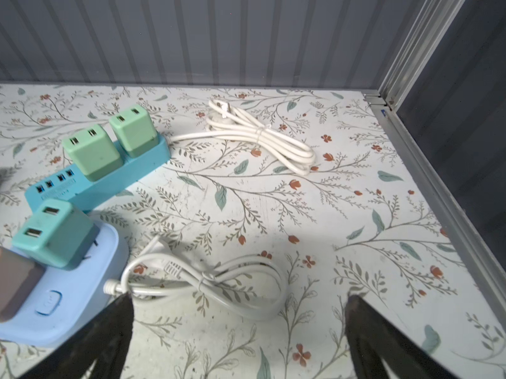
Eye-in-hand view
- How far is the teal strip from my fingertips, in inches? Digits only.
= 9.0
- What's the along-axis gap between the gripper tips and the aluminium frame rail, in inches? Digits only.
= 8.4
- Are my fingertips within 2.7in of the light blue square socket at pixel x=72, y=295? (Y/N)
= N
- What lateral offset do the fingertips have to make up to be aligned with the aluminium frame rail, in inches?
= 11.3 to the right
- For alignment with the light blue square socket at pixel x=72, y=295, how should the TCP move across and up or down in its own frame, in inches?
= 5.4 to the left, then 2.7 down
